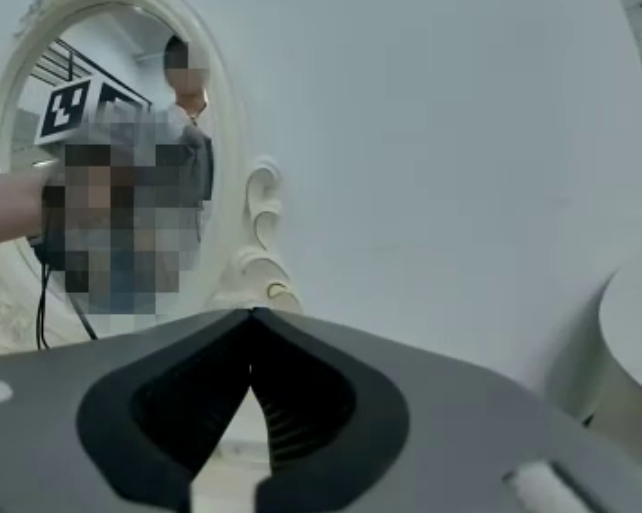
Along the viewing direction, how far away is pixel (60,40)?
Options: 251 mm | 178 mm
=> 251 mm
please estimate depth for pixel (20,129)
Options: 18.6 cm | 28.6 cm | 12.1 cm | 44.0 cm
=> 28.6 cm
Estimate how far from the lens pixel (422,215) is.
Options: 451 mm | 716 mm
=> 451 mm
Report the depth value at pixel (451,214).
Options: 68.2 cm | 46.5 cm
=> 46.5 cm
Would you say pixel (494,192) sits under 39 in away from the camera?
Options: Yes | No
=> Yes
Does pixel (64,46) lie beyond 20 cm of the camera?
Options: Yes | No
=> Yes
